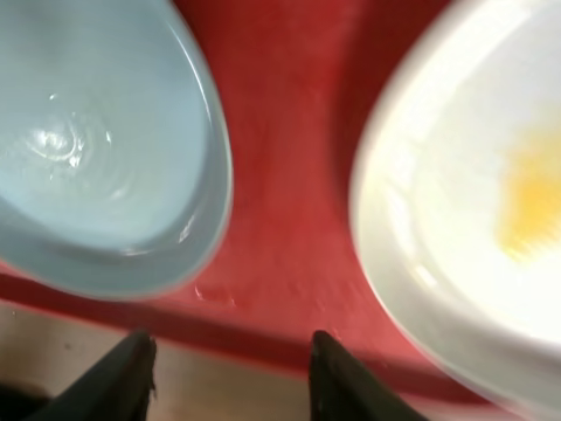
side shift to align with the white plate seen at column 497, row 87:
Right by 8.5 cm.
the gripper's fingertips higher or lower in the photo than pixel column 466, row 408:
Higher.
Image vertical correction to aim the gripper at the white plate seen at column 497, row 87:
Up.
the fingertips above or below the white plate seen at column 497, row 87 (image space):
Below.
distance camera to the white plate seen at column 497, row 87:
11.9 cm.
